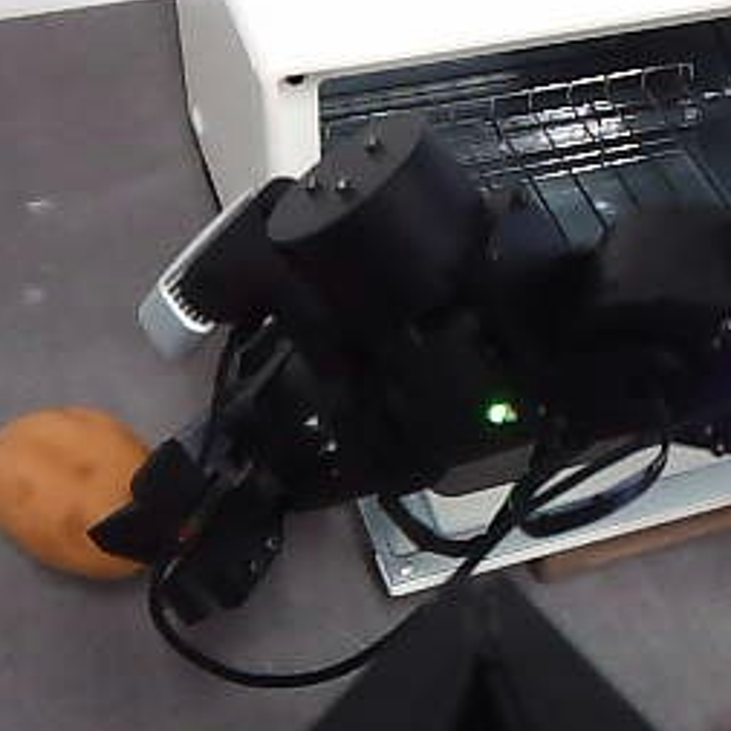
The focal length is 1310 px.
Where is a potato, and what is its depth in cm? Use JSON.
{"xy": [56, 469], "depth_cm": 56.5}
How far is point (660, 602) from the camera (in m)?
0.603
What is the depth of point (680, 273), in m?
0.381
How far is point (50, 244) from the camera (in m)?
0.733
